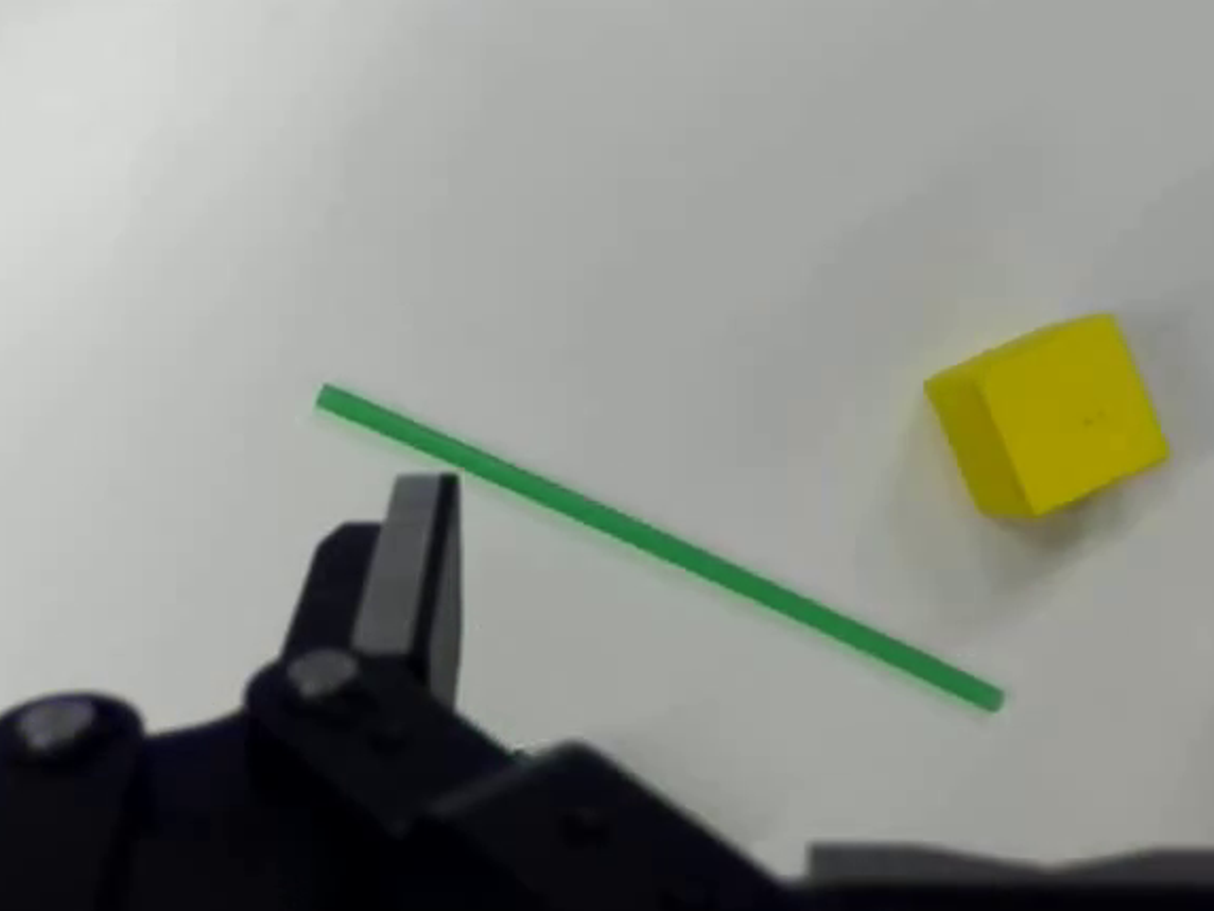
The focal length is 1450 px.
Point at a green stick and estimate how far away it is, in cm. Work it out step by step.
Pixel: (361, 410)
Endpoints: (319, 392), (1002, 701)
Size in pixels = sqrt((1002 - 319)^2 + (701 - 392)^2) = 750 px
Actual size: about 25.2 cm
Distance from the camera = focal length * actual size / size in pixels = 1450 * 25.2 / 750 = 48.7 cm
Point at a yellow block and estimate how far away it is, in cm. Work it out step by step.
Pixel: (1041, 406)
Endpoints: (1013, 340), (1082, 495)
Size in pixels = sqrt((1082 - 1013)^2 + (495 - 340)^2) = 170 px
Actual size: about 5.2 cm
Distance from the camera = focal length * actual size / size in pixels = 1450 * 5.2 / 170 = 44.4 cm
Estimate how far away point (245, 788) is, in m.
0.112
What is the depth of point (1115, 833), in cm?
49.2
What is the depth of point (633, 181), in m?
0.495
